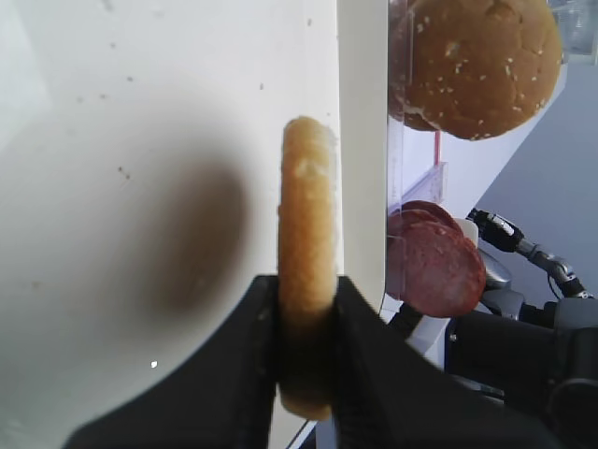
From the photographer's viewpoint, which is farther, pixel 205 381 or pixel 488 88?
pixel 488 88

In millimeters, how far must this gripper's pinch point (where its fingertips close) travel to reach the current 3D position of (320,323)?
21

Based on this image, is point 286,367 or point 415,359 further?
point 286,367

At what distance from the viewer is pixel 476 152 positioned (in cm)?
56.1

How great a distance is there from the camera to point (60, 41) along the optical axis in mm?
116

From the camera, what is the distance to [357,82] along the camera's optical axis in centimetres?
23.9

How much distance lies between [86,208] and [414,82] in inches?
7.15

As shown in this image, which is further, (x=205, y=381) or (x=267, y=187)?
(x=267, y=187)

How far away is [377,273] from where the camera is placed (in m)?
0.278

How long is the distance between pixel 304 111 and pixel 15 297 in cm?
14.0

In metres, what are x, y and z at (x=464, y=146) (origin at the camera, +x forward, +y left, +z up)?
(0.505, -0.181, 0.062)

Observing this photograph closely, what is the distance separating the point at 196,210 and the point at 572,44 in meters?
0.812

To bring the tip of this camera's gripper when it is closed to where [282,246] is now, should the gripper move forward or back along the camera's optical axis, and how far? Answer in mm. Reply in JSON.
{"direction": "back", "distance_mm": 20}

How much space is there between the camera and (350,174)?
259mm

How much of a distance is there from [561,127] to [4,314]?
175.4 centimetres

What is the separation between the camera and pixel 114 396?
147mm

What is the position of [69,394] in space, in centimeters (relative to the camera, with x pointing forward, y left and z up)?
(13.3, 6.6, -5.5)

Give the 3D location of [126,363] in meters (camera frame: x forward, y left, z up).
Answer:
(0.149, 0.056, -0.052)

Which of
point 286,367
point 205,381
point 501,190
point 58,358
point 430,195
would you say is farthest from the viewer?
point 501,190

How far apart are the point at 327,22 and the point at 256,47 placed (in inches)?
2.30

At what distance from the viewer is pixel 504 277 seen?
1237 mm

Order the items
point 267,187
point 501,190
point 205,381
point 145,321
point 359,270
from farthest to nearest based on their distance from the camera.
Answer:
point 501,190 → point 359,270 → point 267,187 → point 145,321 → point 205,381

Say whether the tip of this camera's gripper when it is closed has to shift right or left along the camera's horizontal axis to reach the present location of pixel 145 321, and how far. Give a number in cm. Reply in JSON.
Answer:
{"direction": "left", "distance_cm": 5.2}

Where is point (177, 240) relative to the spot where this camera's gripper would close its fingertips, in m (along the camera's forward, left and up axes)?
(0.038, 0.043, 0.015)

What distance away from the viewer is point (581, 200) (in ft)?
5.055

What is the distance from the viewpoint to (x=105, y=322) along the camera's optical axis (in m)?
0.139

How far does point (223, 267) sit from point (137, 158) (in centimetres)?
6.1
